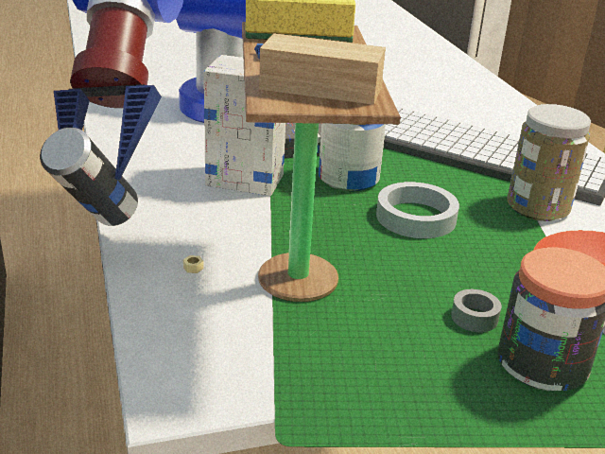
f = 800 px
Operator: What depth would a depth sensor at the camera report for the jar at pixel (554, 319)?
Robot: 67.6cm
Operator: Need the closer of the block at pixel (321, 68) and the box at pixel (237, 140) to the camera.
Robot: The block
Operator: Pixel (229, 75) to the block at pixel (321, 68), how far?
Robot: 32.0cm
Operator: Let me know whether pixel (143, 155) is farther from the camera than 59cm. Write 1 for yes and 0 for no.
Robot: 1
